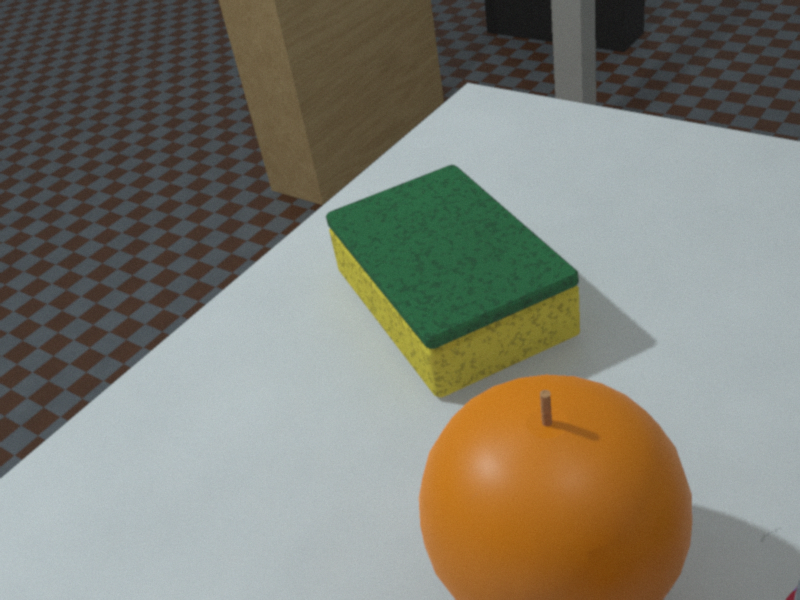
(1) distance from the sponge seen at (454, 278) to the spot at pixel (219, 327)? No need to be exact.
Solution: approximately 11cm
(2) Does the camera see the spot at pixel (532, 224) from a shorter distance than the sponge seen at (454, 278)?
Solution: no
(3) Work out how far the spot at pixel (259, 126) is from the camera's viewpoint. No need to be exact.
Solution: approximately 206cm
(4) How far is the spot at pixel (463, 238) from me, looking through this camera? No need to be exact.
Solution: approximately 35cm
(5) What's the camera's distance to the spot at pixel (454, 505)? No need to be exact.
Solution: approximately 22cm
(6) Identify the one closer to the camera: the spot at pixel (88, 333) or the spot at pixel (657, 398).
Solution: the spot at pixel (657, 398)
(7) The spot at pixel (219, 327): more than 20cm from the lens or not?
Solution: yes
